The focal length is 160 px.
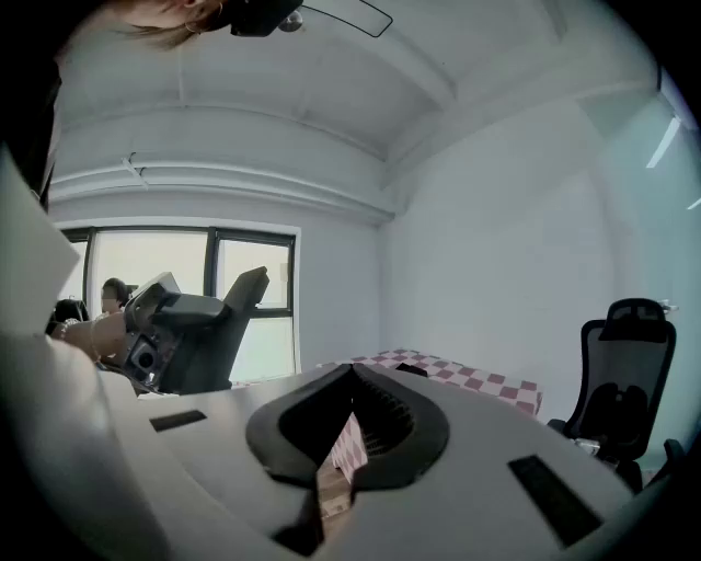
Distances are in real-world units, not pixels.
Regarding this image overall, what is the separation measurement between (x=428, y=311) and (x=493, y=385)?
1.040 metres

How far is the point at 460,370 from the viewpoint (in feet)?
2.006

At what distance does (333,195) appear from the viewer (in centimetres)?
153.3

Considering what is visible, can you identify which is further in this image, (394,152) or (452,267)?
(394,152)

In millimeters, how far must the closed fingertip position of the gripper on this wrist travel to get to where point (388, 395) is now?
43

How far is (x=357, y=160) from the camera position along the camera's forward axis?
1.961 m

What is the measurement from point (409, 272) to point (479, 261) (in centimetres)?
72.6

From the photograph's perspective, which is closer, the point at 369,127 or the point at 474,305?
the point at 474,305

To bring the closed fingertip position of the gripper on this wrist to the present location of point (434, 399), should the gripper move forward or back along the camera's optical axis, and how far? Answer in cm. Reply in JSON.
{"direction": "back", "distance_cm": 4.5}

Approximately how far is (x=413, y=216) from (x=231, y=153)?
80.15 inches

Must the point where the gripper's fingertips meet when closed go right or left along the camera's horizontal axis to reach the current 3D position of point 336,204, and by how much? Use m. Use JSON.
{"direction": "left", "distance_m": 0.167}

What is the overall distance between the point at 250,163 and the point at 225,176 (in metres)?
0.260

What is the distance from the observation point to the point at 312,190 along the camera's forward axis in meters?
1.418

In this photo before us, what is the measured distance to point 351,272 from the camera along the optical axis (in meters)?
1.927

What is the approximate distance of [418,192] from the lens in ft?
5.103

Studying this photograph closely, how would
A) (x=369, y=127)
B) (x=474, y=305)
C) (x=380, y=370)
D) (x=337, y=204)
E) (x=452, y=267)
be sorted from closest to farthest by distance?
(x=380, y=370)
(x=474, y=305)
(x=452, y=267)
(x=337, y=204)
(x=369, y=127)

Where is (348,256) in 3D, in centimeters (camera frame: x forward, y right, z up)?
(192.2, -6.0, 28.9)

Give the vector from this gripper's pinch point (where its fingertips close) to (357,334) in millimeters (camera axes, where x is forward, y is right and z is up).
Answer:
(1835, 51, -590)

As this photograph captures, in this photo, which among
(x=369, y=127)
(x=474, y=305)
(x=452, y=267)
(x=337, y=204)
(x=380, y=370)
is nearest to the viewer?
(x=380, y=370)

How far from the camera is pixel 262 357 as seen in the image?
1.600 m

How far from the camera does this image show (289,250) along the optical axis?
184.1cm

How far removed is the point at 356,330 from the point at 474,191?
1.833 m

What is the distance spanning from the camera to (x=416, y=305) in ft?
5.250

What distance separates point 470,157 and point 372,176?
132.2cm

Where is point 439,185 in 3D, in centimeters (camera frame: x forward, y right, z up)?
(133.3, 81.0, 90.6)

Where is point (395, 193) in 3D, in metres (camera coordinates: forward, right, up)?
(1.859, 0.515, 1.083)

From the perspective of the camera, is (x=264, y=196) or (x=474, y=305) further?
(x=264, y=196)
